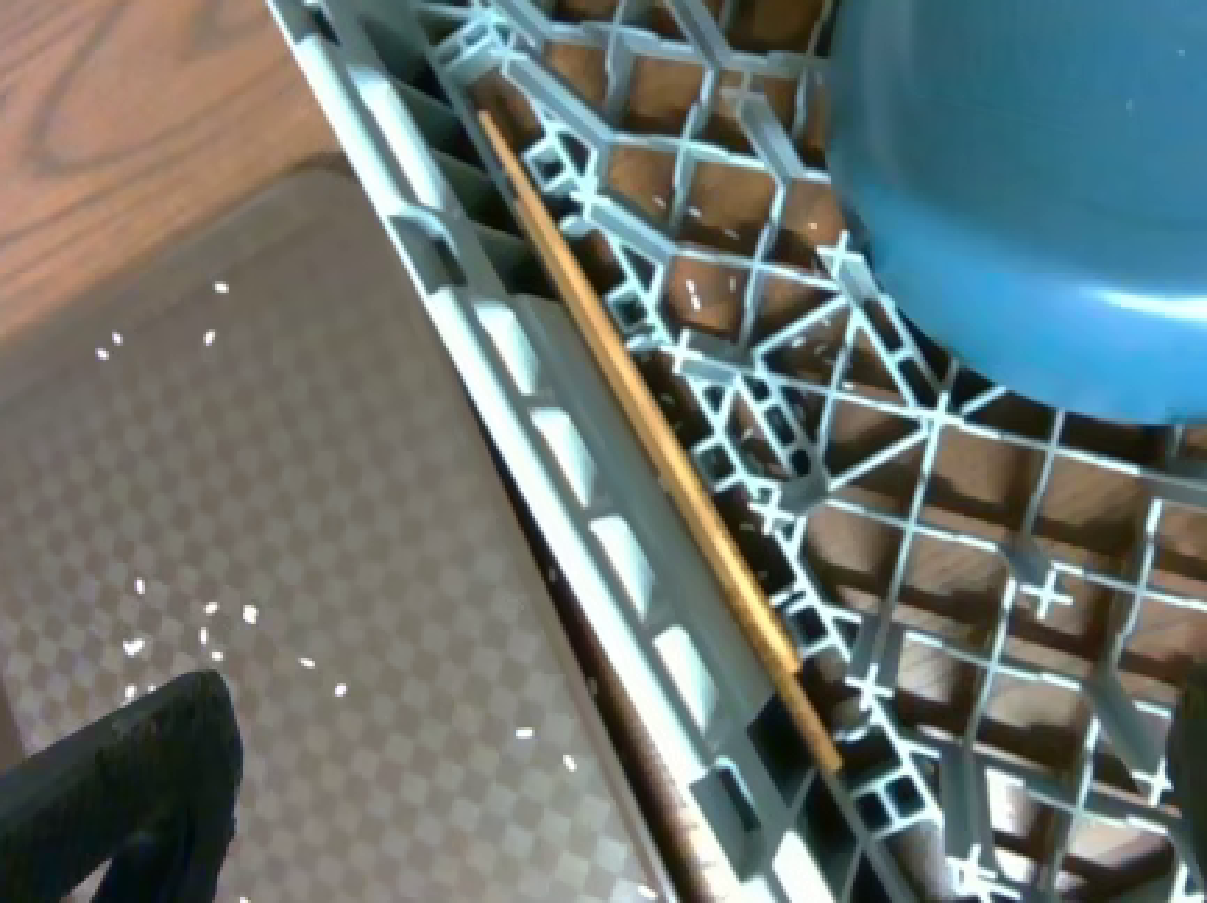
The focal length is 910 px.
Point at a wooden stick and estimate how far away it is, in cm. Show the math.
Position in the image: (748, 600)
Edge pixels: (479, 116), (840, 767)
Apparent size = sqrt((840 - 479)^2 + (767 - 116)^2) = 744 px
True size ≈ 27.5 cm
Distance = focal length * true size / apparent size = 910 * 27.5 / 744 = 33.6 cm
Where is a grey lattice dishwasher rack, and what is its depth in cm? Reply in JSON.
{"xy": [586, 23], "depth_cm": 34.1}
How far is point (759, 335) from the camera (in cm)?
34.0
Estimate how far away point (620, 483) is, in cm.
30.0
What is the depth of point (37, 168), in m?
0.434
